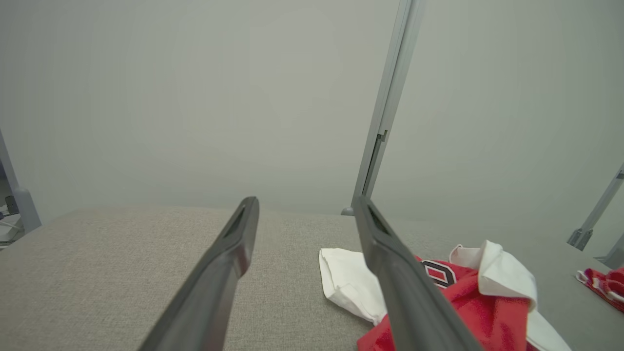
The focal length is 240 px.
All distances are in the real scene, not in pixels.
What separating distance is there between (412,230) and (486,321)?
297 millimetres

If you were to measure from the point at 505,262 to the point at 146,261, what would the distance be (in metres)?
0.384

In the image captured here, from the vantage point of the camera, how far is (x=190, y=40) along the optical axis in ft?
1.782

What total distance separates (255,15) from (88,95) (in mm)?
448

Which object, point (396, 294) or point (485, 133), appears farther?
point (485, 133)

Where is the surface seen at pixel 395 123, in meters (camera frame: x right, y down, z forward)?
(0.247, -0.189, 0.704)

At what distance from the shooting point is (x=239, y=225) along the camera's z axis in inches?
3.35

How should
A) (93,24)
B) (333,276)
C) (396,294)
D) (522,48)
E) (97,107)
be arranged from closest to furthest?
(396,294) < (333,276) < (93,24) < (97,107) < (522,48)

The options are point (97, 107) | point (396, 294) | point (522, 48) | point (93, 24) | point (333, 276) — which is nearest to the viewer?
point (396, 294)

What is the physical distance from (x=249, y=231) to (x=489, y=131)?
901 mm

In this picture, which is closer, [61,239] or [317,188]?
[61,239]

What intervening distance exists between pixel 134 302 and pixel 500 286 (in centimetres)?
33.2

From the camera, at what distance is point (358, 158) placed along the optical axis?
2.384ft

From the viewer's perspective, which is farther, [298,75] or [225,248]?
[298,75]

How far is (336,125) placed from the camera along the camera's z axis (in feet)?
2.211

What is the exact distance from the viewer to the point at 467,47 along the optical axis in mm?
634

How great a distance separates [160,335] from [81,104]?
2.544ft

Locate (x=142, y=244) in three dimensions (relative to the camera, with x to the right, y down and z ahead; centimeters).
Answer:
(-23.1, 7.9, 32.0)

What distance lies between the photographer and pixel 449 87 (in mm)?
675

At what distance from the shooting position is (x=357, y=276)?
0.981 feet

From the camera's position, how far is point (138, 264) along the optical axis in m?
0.286

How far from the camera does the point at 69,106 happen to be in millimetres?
560

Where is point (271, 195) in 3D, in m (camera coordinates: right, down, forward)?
(-0.123, 0.026, 0.737)
